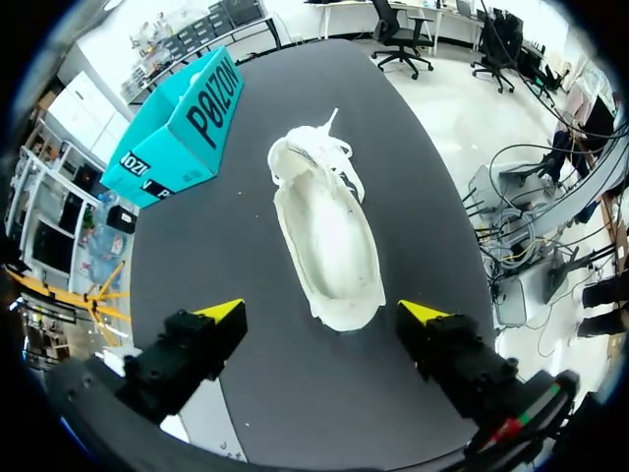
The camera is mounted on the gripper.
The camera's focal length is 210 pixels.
(1) Compute the norm of the vector from point (x=429, y=228) to point (x=470, y=169).
Options: 49 inches | 106 inches
Solution: 49 inches
(2) Between point (x=429, y=228) and point (x=455, y=94), which is nearer the lens?
Options: point (x=455, y=94) | point (x=429, y=228)
Solution: point (x=429, y=228)
(3) How much further away from here is point (x=470, y=169) than point (x=192, y=204)?
Options: 14 inches | 27 inches | 55 inches
Solution: 27 inches
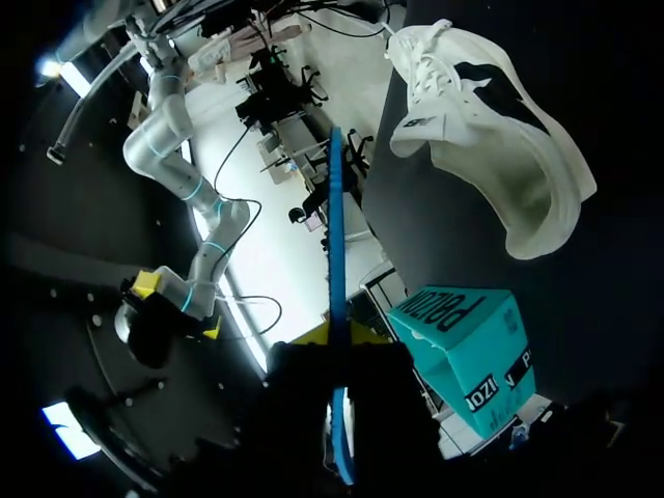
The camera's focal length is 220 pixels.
(4) Compute the norm of the vector from point (x=470, y=167) to point (x=155, y=232).
Options: 471 inches | 276 inches | 162 inches
Solution: 162 inches
(5) Between the shoe near (x=488, y=136) and point (x=215, y=171), which is nearer the lens?
Options: the shoe near (x=488, y=136) | point (x=215, y=171)
Solution: the shoe near (x=488, y=136)
(6) How much further away from here is point (x=387, y=263) than point (x=367, y=183)?
Options: 210 inches | 100 inches
Solution: 100 inches
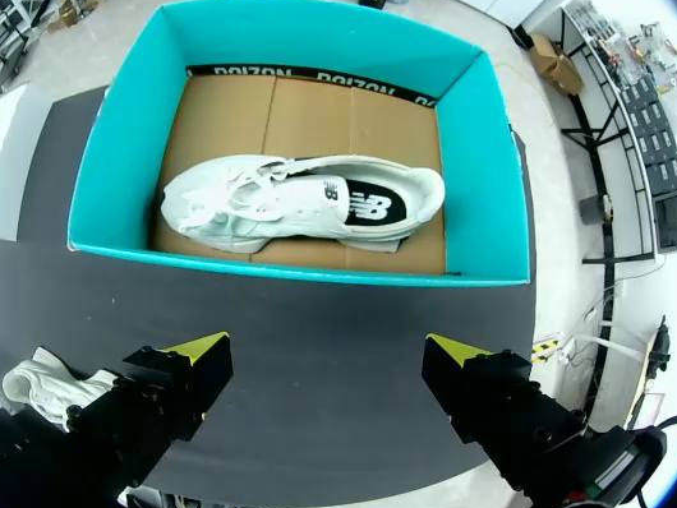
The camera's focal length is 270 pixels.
(7) Compute the norm of the vector from point (x=231, y=209) to point (x=330, y=107).
Options: 8 inches | 17 inches
Solution: 8 inches
(8) Between point (x=442, y=139) and point (x=231, y=209), which is nearer the lens?
Options: point (x=442, y=139) | point (x=231, y=209)
Solution: point (x=231, y=209)
